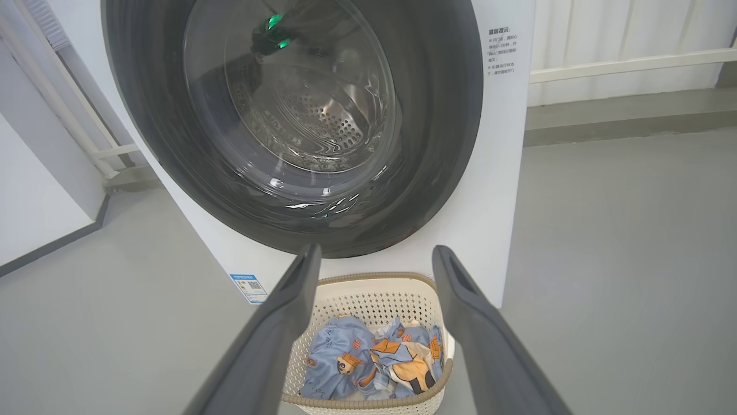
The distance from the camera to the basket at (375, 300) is 0.569 meters.
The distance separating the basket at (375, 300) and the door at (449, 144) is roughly 0.352 meters.
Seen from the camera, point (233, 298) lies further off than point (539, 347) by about 0.275 meters.
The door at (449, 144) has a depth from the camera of 0.319 meters.
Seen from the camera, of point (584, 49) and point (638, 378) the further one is point (584, 49).
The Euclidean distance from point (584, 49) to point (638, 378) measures 1.132 meters.
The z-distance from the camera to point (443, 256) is 0.095 meters.
